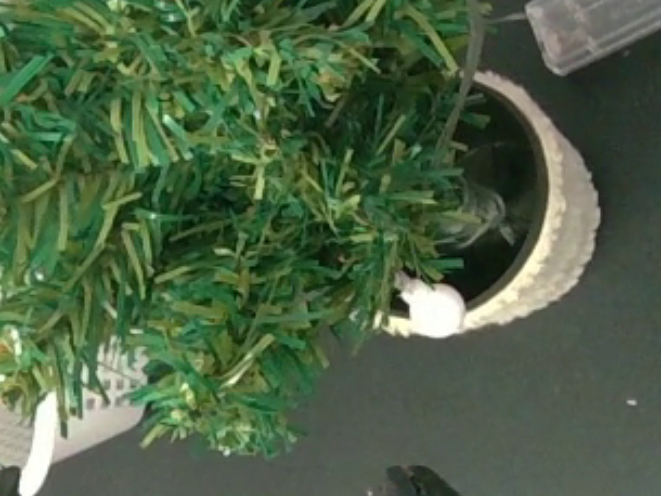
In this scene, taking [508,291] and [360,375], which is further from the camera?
[360,375]

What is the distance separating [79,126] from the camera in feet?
0.664

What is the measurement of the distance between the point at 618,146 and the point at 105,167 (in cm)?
23.6

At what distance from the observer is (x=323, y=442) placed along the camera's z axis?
44.1cm

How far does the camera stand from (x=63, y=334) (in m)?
0.205

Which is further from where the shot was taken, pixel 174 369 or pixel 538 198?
pixel 538 198

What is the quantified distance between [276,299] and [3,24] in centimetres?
9.0

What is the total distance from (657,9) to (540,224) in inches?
4.17

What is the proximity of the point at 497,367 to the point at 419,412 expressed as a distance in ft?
0.146

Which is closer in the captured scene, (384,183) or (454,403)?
(384,183)

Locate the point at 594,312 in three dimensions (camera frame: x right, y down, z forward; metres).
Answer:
(0.105, 0.026, 0.370)

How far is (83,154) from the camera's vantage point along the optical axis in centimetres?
20.6

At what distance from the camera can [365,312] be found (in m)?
0.209

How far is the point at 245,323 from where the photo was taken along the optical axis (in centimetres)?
18.6

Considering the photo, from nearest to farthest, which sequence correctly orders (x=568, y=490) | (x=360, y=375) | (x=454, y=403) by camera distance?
(x=568, y=490)
(x=454, y=403)
(x=360, y=375)

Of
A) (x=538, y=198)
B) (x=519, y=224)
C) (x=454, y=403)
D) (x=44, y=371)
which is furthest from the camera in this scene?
(x=454, y=403)

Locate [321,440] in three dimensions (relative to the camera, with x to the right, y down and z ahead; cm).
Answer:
(-0.6, 9.8, 44.2)

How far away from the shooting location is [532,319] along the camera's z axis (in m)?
0.385

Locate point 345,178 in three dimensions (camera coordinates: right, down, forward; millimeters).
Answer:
(3, -15, 188)

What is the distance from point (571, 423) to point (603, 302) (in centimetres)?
5.1

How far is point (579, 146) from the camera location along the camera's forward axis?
0.381 metres

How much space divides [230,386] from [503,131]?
188 mm

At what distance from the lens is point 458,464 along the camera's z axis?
1.303ft
